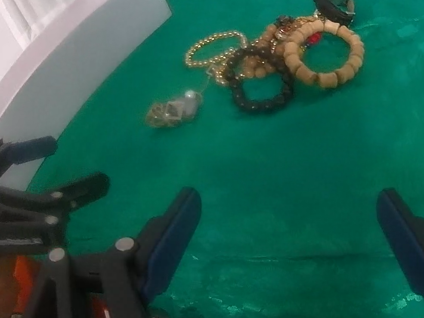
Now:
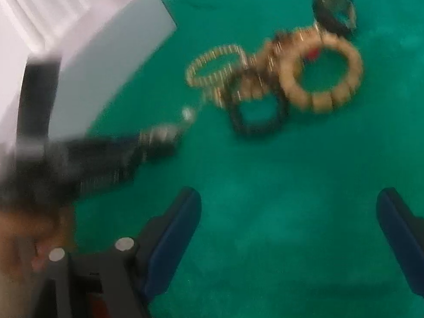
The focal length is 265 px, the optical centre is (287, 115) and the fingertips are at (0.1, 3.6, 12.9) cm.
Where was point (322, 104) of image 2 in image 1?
[328, 81]
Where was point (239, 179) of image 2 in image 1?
[242, 154]
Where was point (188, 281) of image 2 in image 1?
[191, 257]
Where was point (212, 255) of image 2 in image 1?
[215, 232]
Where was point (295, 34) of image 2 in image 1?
[297, 20]
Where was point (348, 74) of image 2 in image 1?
[351, 56]
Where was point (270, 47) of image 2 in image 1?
[272, 32]
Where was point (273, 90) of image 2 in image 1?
[277, 69]
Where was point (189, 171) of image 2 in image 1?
[191, 147]
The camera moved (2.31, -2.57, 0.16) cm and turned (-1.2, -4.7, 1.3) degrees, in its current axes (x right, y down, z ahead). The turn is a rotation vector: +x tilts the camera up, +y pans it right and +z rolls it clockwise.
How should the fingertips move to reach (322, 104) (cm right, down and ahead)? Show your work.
Match in image 1: (328, 81)
Lens distortion: small
Without the rotation = (328, 81) rotated by (1.2, 4.7, -1.3) degrees = (350, 74)
Parallax in y = 74 - 104 = -30 px
Pixels from centre = 74 - 115 = -41 px
Depth = (focal length * move down - pixels from centre * move ahead) / parallax = (265 * (-2.57) - (-41) * 0.16) / (-30) = (-681.05 - (-6.56)) / (-30) = -674.49 / (-30) = 22.5 cm
Right of the camera = (x - centre x) * depth / focal length = (322 - 287) * 22.5 / 265 = 3.0 cm
Down from the camera = (y - centre y) * depth / focal length = (104 - 115) * 22.5 / 265 = -0.9 cm
Offset = (right, down, depth) - fingertips = (3.0, -0.9, 22.5) - (0.1, 3.6, 12.9) = (2.9, -4.5, 9.6) cm
Is that point where the fingertips would close? no
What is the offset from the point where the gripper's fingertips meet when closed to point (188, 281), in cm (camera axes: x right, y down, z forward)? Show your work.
Match in image 1: (191, 257)
Lens distortion: too large to triangulate
Depth by eye: about 16.0 cm
Right of the camera: about -7.4 cm
Down from the camera: about 12.4 cm
Offset = (right, down, depth) - fingertips = (-7.4, 12.4, 16.0) - (0.1, 3.6, 12.9) = (-7.5, 8.8, 3.1) cm
Is that point where the fingertips would close? no
